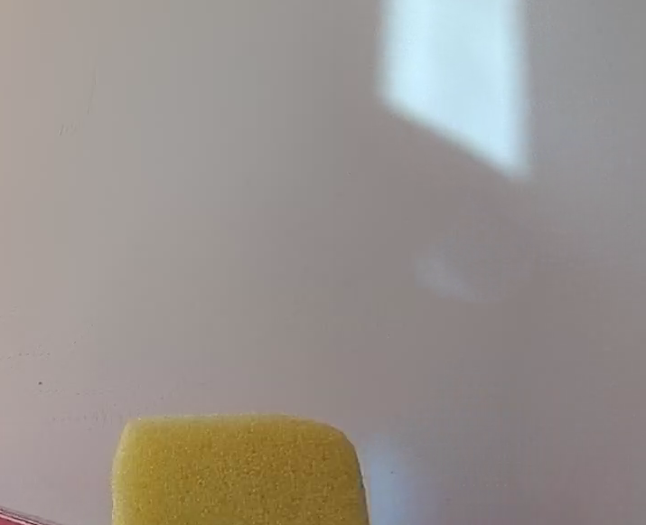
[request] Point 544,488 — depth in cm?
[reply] 45.3
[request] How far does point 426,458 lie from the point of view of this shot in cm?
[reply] 45.9
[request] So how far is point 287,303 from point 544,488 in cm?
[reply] 28.9
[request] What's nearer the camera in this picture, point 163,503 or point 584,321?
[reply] point 163,503
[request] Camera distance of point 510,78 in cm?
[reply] 51.6
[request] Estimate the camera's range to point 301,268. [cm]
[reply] 48.6
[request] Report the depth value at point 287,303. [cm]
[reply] 48.1
